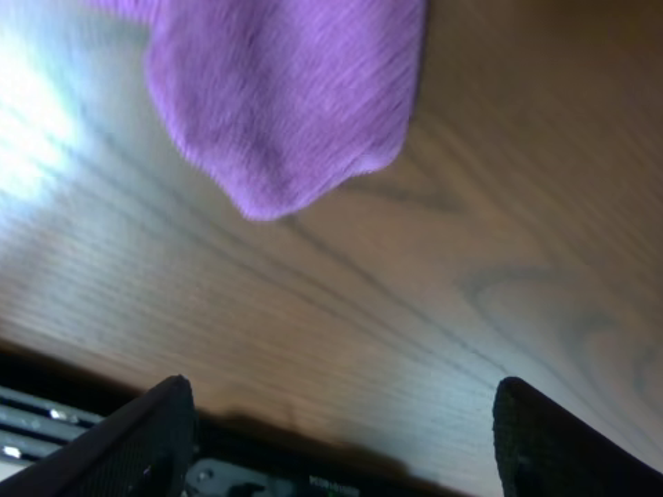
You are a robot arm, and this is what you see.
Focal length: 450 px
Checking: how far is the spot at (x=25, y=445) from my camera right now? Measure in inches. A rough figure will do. 10 inches
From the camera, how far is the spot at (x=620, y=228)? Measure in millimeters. 262 millimeters
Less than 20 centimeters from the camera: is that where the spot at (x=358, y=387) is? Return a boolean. false
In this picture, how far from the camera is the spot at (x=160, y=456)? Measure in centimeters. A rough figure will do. 9 centimeters
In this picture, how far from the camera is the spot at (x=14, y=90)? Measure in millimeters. 179 millimeters
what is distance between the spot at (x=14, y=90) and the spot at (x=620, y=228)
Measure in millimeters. 315 millimeters
